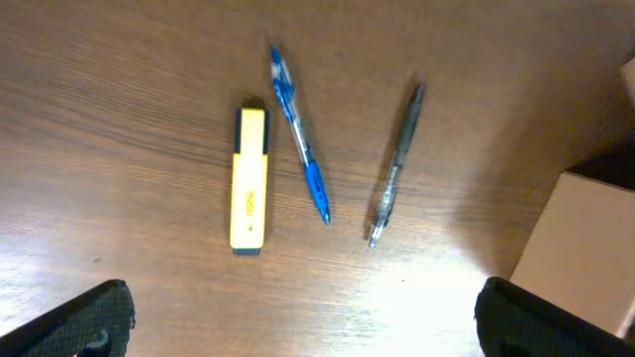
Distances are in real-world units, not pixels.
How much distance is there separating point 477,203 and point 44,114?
0.357 meters

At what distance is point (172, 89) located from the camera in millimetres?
254

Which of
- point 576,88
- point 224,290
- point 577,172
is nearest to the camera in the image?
point 224,290

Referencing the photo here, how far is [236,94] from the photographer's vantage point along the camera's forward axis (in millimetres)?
264

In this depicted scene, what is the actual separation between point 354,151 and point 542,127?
0.181 metres

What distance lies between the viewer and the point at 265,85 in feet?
0.875

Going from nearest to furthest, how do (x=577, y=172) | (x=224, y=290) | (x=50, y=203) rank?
(x=50, y=203) → (x=224, y=290) → (x=577, y=172)

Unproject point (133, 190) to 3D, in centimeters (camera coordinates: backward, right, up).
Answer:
(-26.6, -13.8, -0.9)

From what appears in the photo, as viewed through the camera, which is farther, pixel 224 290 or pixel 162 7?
pixel 224 290

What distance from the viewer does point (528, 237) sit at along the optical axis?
0.359 m

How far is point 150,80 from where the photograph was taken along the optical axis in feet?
0.818

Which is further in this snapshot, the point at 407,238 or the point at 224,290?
the point at 407,238

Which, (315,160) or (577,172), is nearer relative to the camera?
(315,160)

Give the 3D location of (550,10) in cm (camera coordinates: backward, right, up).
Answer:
(-30.0, 19.7, 14.2)

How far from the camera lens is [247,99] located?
0.267m

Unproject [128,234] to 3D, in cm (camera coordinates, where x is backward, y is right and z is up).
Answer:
(-27.4, -14.6, -4.3)

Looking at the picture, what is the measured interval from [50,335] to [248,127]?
0.201 metres

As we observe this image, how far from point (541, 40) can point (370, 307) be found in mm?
282

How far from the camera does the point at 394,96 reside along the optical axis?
291 millimetres

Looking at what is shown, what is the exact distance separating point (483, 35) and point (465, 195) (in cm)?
13.8

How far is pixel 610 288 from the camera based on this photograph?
0.282 meters

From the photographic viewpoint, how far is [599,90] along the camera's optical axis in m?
0.331

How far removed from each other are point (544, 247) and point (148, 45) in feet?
1.250
